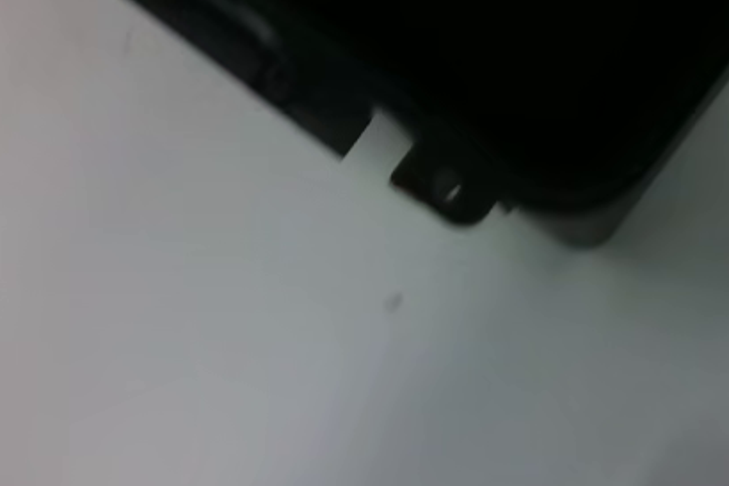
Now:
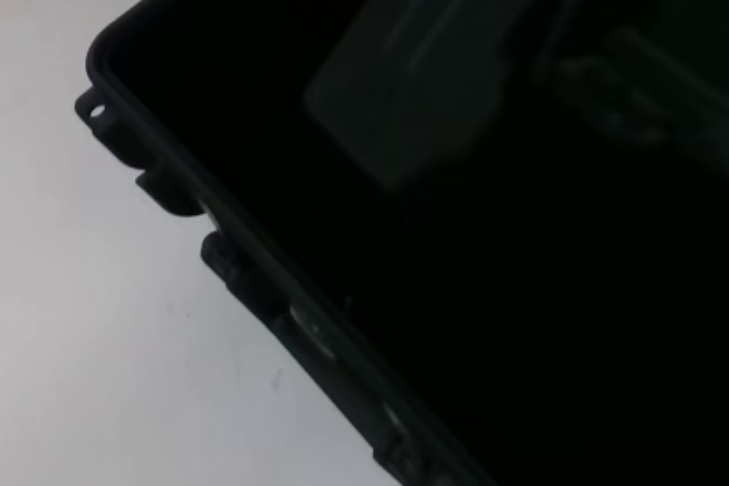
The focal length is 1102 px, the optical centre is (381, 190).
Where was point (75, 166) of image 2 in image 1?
out of view
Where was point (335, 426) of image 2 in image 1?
[200, 74]
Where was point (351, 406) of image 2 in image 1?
[212, 42]
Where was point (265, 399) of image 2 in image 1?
[114, 59]
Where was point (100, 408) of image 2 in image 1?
out of view
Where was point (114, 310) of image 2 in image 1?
out of view
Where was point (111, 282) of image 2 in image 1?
out of view
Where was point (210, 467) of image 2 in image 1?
[65, 145]
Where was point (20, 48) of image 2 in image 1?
out of view
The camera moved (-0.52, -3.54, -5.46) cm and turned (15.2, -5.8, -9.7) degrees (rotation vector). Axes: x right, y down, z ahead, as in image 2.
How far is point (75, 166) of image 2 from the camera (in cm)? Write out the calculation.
Same point in image 1: out of view, so can't triangulate
Estimated depth: about 48.4 cm
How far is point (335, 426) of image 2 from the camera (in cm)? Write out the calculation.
Same point in image 1: (200, 74)
Lens distortion: small
Corrected for the turn = (200, 74) rotated by (-15.2, 5.8, 9.7) degrees = (310, 347)
Parallax in y = 347 - 426 = -79 px
Pixels from centre = 347 - 190 = 157 px
Depth = (focal length * move down - pixels from centre * move ahead) / parallax = (1102 * (-3.54) - 157 * (-5.46)) / (-79) = (-3901.08 - (-857.22)) / (-79) = -3043.86 / (-79) = 38.5 cm
